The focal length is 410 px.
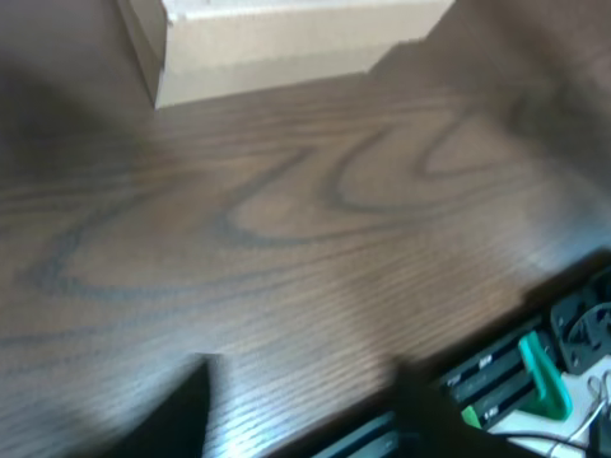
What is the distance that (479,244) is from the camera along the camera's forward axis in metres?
0.391

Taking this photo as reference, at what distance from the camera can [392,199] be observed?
1.181ft

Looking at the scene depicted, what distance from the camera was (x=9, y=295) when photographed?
239 millimetres

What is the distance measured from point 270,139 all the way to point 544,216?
0.998 ft

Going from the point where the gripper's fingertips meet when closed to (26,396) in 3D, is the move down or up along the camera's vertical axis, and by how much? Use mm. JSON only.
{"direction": "down", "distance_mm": 63}

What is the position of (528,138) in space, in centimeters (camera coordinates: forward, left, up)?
(44.6, -24.0, 9.8)

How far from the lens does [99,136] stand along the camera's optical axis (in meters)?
0.273

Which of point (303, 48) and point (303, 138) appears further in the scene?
point (303, 138)

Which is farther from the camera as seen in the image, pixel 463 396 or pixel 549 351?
pixel 549 351

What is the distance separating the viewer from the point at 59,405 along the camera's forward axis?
0.787 ft

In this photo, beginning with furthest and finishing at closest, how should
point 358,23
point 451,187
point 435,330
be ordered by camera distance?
point 451,187 → point 435,330 → point 358,23

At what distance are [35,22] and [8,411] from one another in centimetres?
24.4

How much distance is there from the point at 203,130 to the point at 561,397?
36.7 cm

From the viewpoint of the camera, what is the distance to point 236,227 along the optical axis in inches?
11.82

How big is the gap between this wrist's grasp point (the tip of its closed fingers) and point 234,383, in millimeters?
205

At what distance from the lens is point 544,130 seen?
458mm

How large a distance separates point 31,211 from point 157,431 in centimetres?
24.0

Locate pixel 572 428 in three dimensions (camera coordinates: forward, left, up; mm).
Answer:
(393, -254, -190)

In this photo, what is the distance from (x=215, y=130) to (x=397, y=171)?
0.162 meters

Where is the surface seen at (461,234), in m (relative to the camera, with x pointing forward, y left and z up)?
(0.385, -0.144, -0.005)

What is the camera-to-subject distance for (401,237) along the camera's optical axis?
357 millimetres

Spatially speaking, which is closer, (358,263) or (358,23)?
(358,23)

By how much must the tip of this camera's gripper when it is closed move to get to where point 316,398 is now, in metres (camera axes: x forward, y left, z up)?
(0.208, -0.010, -0.091)

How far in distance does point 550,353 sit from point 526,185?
0.168 meters

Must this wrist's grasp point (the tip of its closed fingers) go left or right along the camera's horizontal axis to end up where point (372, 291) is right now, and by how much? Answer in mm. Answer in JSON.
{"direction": "right", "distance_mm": 56}

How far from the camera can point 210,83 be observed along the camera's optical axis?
0.931 ft

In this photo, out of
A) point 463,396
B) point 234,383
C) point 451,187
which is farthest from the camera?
point 451,187
